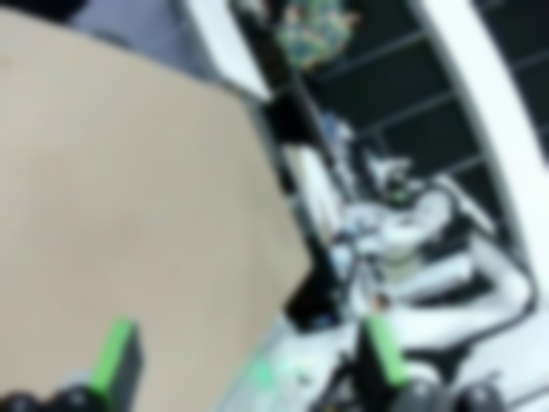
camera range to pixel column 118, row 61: 622 millimetres
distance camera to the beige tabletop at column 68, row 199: 402 millimetres
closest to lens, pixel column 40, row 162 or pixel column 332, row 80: pixel column 40, row 162
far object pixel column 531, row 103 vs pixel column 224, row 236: pixel column 531, row 103
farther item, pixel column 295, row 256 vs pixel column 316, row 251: pixel column 316, row 251
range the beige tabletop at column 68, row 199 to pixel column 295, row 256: 773 millimetres
